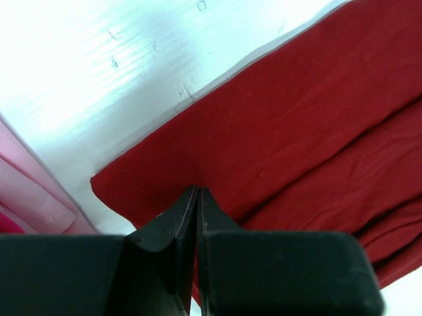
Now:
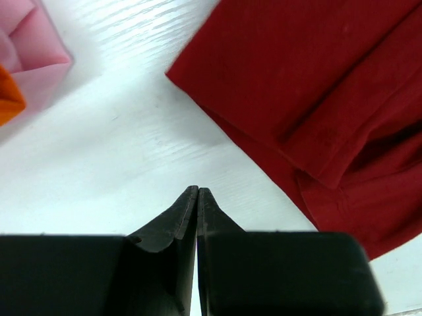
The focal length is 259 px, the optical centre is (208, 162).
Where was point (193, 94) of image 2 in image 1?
hidden
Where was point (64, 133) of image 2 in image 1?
hidden
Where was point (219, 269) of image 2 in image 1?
on the gripper
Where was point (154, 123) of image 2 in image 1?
hidden
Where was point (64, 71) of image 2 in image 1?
hidden
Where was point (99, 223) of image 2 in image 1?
out of view
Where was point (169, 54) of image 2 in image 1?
hidden
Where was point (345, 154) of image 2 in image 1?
hidden
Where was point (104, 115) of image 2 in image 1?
hidden
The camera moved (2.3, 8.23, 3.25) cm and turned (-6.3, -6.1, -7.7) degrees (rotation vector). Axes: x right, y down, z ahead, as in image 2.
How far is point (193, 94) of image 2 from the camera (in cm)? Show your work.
Match in image 1: hidden, so can't triangulate
Depth by eye ≈ 15.4 cm
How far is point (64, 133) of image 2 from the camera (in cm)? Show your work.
Match in image 1: hidden, so can't triangulate
Depth by eye ≈ 17.1 cm
